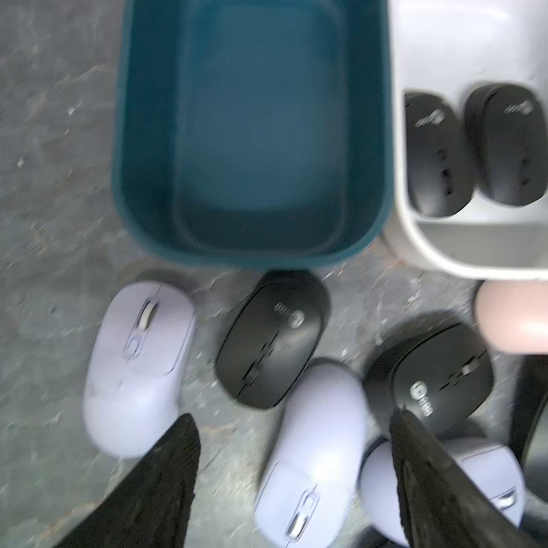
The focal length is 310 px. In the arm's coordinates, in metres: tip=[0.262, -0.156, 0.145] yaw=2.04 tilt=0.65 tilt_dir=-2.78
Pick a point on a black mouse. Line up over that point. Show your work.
Black mouse: pixel (270, 339)
Spot straight below the gripper: (282, 374)
Error right in the picture ~ -0.008 m
Error up in the picture ~ 0.021 m
Picture right, in the arm's axes = (cos(yaw), sin(yaw)) = (cos(2.04), sin(2.04)) = (-0.452, 0.892)
Picture up, in the arm's axes = (-sin(yaw), cos(yaw)) = (-0.892, -0.452)
Move = error right * picture right + error up * picture up = -0.008 * (-0.452, 0.892) + 0.021 * (-0.892, -0.452) = (-0.015, -0.017) m
New position = tip + move = (0.262, -0.156) + (-0.015, -0.017) = (0.247, -0.173) m
Length of the move = sqrt((-0.015)**2 + (-0.017)**2) = 0.023 m
Lined up before the move (within 0.02 m)? 0.023 >= 0.02, so no
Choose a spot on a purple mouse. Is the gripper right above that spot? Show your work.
Purple mouse: pixel (309, 475)
Spot straight below the gripper: (282, 374)
Error right in the picture ~ 0.017 m
Error up in the picture ~ -0.057 m
Picture right, in the arm's axes = (cos(yaw), sin(yaw)) = (cos(2.04), sin(2.04)) = (-0.452, 0.892)
Picture up, in the arm's axes = (-sin(yaw), cos(yaw)) = (-0.892, -0.452)
Move = error right * picture right + error up * picture up = 0.017 * (-0.452, 0.892) + (-0.057) * (-0.892, -0.452) = (0.043, 0.041) m
New position = tip + move = (0.262, -0.156) + (0.043, 0.041) = (0.305, -0.115) m
Length of the move = sqrt(0.043**2 + 0.041**2) = 0.059 m
Lined up (within 0.02 m)? 0.059 >= 0.02, so no
